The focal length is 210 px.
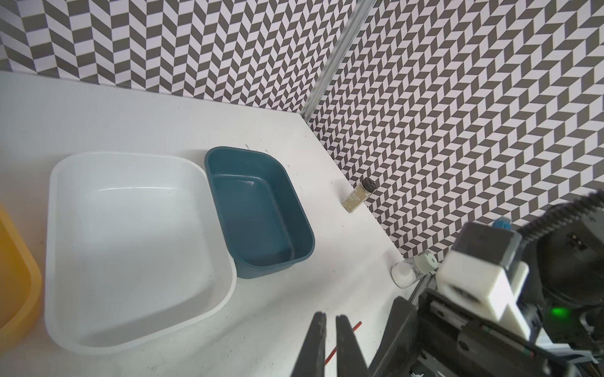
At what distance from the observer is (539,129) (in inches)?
18.73

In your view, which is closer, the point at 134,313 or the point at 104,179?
the point at 134,313

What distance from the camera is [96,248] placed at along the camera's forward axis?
0.283 m

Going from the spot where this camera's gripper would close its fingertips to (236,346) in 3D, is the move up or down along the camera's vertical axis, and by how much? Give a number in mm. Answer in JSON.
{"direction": "down", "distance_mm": 141}

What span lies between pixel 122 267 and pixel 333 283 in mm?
361

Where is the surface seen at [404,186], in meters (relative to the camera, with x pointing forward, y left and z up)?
(0.691, -0.256, 0.062)

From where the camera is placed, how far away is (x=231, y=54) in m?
0.545

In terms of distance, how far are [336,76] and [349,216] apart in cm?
48.8

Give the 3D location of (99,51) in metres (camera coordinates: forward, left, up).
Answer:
(0.403, 0.429, 0.274)

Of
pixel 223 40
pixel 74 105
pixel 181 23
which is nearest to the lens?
pixel 74 105

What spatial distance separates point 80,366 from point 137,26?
524 millimetres

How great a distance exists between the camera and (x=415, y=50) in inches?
23.62

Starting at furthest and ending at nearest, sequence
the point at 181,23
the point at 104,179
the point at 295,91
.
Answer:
the point at 295,91
the point at 181,23
the point at 104,179

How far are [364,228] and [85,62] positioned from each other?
713mm

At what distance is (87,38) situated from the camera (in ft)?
1.260

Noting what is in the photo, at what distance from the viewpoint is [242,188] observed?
48.4cm

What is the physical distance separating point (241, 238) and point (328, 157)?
0.499 meters

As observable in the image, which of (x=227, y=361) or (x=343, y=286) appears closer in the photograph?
(x=227, y=361)

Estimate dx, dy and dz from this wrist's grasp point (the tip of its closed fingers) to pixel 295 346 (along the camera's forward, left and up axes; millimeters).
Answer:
(261, 52, -168)

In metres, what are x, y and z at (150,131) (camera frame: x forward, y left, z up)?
(0.439, 0.364, 0.145)

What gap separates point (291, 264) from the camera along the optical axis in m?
0.408

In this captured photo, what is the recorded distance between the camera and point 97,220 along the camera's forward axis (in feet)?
0.988

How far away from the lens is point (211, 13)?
1.501 feet

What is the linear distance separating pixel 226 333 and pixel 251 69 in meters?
0.622

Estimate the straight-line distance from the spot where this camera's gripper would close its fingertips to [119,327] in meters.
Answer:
0.308

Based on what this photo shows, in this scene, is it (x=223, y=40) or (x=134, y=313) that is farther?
(x=223, y=40)

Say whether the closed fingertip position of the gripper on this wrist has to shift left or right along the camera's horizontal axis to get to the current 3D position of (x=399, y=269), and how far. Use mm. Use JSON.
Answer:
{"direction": "right", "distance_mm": 200}
